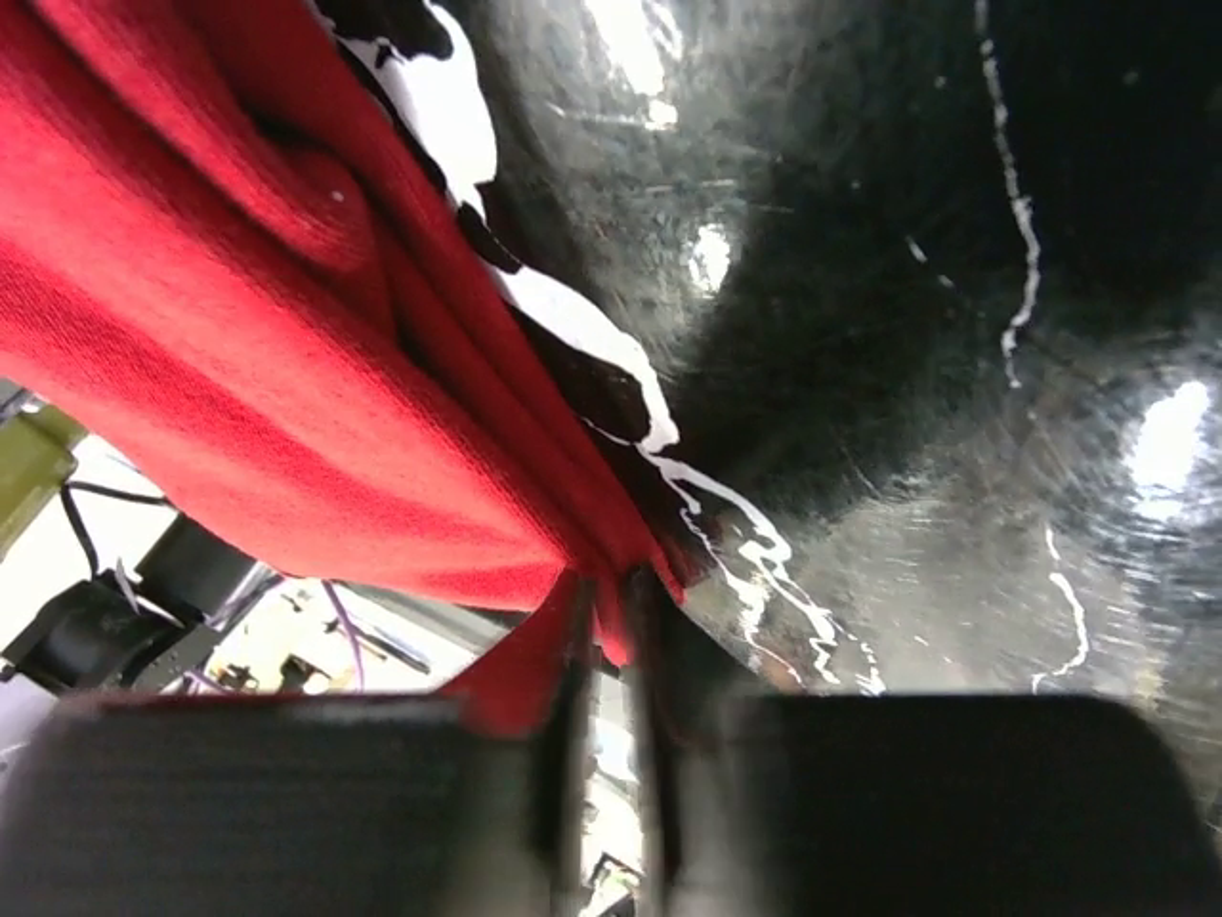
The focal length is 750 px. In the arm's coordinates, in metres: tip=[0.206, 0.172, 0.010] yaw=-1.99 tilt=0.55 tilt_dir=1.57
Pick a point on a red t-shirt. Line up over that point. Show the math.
Red t-shirt: at (249, 384)
Where the gripper would land: (622, 543)
Gap right in the image: about -0.045 m
Gap up in the image: about 0.055 m
Image right, in the arm's axes = (cos(yaw), sin(yaw)) = (cos(-1.99), sin(-1.99)) = (-0.407, -0.913)
Image up, in the arm's axes = (-sin(yaw), cos(yaw)) = (0.913, -0.407)
Move = gap right * image right + gap up * image up = -0.045 * (-0.407, -0.913) + 0.055 * (0.913, -0.407) = (0.069, 0.019) m
New position = tip + move = (0.206, 0.172) + (0.069, 0.019) = (0.275, 0.191) m
Distance to move = sqrt(0.069^2 + 0.019^2) = 0.072 m
Lined up before the move (within 0.02 m)? 0.072 >= 0.02, so no
